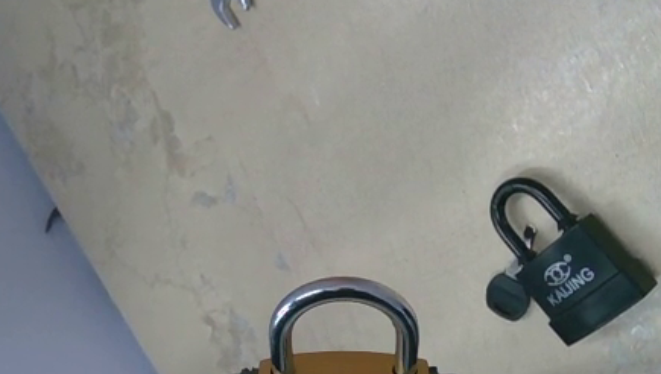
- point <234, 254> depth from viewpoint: 56.5 centimeters.
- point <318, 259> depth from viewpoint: 49.2 centimeters.
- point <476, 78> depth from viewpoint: 35.1 centimeters.
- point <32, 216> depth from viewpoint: 80.0 centimeters.
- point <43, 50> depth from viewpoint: 66.7 centimeters.
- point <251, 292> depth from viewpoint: 57.0 centimeters.
